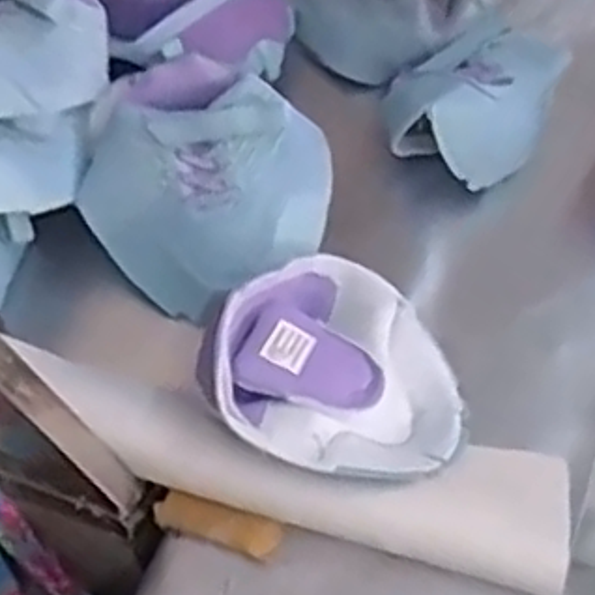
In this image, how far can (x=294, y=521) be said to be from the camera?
58.8cm

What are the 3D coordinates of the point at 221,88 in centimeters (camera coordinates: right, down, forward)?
(-4.7, -13.0, 68.0)

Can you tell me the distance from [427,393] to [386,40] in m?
0.280

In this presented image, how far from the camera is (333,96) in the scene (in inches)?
31.23

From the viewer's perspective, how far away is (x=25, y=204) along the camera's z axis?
66.4cm

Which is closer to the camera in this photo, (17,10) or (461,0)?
(17,10)

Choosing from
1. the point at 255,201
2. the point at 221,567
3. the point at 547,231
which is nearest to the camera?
the point at 221,567

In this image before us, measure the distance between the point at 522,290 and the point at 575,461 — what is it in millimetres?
132

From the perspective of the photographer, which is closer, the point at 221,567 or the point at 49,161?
the point at 221,567

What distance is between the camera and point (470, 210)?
0.744 metres

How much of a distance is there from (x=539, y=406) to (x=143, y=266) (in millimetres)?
256

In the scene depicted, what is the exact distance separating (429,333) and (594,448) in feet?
0.388

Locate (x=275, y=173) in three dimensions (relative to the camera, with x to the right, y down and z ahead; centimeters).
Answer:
(-1.3, -7.6, 66.4)

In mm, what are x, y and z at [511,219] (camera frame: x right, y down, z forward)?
(150, -54, 746)

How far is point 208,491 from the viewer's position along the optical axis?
1.947ft

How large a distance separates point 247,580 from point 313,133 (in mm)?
275

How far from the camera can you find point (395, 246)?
2.420ft

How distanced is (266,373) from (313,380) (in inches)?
1.09

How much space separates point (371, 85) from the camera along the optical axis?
790 millimetres

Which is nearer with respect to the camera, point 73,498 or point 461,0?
point 73,498

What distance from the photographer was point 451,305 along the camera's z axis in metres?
0.692

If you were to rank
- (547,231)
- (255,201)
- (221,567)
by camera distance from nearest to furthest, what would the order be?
1. (221,567)
2. (255,201)
3. (547,231)

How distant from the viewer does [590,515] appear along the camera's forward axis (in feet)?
1.954
